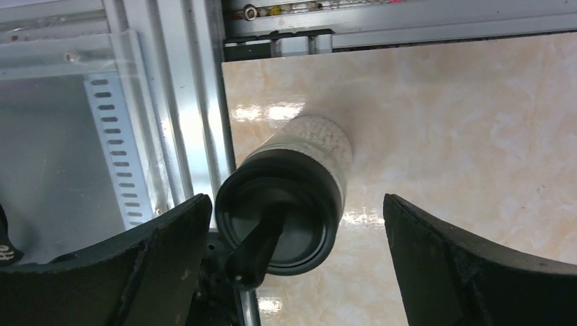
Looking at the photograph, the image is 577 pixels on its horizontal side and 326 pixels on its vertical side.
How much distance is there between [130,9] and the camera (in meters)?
0.240

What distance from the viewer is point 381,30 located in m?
0.220

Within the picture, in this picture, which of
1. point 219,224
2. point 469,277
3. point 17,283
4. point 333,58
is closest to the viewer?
point 17,283

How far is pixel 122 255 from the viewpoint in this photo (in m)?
0.077

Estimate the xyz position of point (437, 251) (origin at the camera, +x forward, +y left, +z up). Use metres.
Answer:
(0.091, -0.046, -0.027)

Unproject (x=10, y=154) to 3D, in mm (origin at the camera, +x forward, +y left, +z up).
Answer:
(324, 295, 9)

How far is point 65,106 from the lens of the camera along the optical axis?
0.286m

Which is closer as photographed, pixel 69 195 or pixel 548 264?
pixel 548 264

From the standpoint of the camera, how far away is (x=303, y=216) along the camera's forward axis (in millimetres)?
137

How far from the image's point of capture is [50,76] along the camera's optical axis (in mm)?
279

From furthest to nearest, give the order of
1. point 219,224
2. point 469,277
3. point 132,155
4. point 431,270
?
point 132,155, point 219,224, point 431,270, point 469,277

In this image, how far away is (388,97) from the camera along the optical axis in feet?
0.706

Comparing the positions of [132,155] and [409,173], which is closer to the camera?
[409,173]

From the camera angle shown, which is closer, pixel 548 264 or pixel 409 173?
pixel 548 264

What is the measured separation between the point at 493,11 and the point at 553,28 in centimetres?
4.1

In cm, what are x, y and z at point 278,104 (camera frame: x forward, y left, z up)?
(23.7, 0.8, 4.6)

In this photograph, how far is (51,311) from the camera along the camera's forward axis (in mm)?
57

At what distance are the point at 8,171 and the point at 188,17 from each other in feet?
0.902

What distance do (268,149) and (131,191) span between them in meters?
0.207

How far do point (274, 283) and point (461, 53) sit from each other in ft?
0.830

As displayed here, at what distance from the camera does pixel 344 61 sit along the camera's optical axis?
8.46 inches

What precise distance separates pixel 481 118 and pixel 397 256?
0.136 m

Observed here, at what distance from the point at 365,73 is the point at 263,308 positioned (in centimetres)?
25.3
